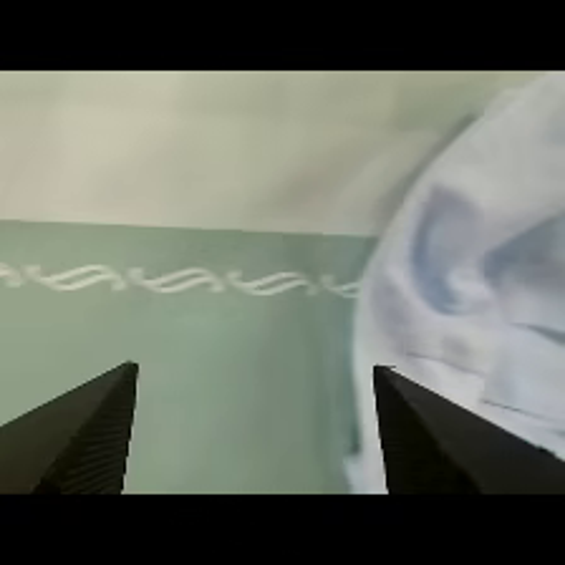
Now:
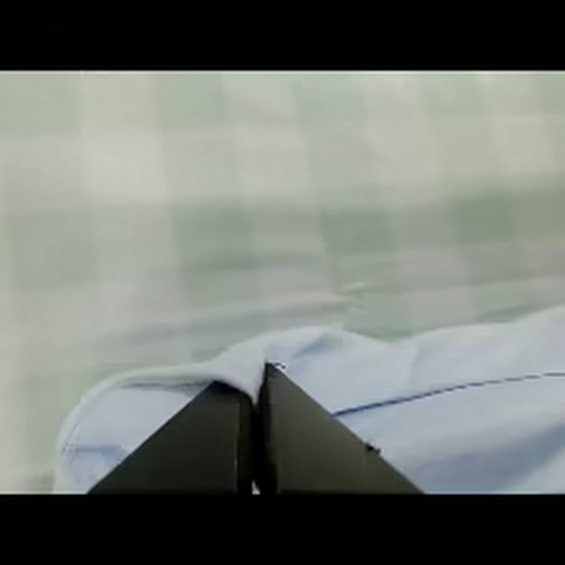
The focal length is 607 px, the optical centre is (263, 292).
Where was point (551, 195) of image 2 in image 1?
out of view
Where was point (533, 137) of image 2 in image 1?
out of view
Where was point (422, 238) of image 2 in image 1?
out of view
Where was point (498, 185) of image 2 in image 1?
out of view
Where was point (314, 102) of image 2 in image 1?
out of view
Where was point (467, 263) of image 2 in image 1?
out of view
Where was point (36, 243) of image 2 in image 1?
out of view
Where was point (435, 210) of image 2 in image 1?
out of view
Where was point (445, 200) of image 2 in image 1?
out of view
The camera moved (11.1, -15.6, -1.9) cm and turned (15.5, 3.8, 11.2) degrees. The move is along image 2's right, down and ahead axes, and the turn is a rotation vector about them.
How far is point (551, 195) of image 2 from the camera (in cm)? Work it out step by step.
In image 1: out of view, so can't triangulate
Depth by eye ≈ 35.1 cm
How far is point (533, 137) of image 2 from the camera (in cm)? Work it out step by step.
In image 1: out of view, so can't triangulate
Depth by eye ≈ 35.7 cm
